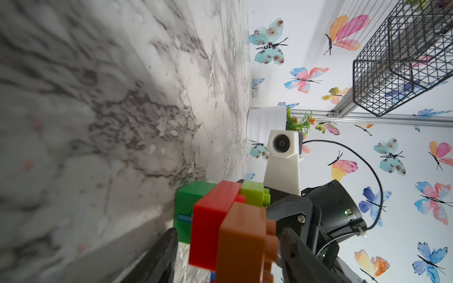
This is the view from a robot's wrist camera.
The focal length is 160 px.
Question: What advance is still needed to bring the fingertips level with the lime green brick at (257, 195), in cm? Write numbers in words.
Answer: three centimetres

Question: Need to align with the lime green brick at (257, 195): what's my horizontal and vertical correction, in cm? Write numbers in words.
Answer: two centimetres right / zero centimetres up

